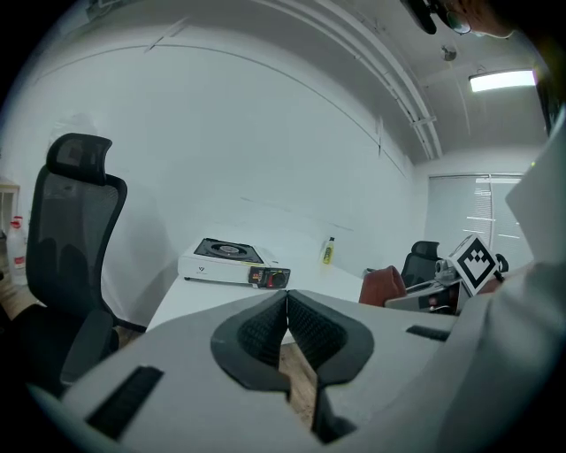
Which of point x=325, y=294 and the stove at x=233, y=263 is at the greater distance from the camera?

Point x=325, y=294 is further away.

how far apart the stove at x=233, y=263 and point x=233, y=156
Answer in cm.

Just about 63.7 centimeters.

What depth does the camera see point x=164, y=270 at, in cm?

Point x=164, y=270 sits about 61.4 centimeters away.

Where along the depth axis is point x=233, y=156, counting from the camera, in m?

About 0.705 meters from the camera.

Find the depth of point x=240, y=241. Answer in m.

The depth is 0.779 meters.

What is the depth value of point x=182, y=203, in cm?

The camera is 62.9 centimeters from point x=182, y=203.

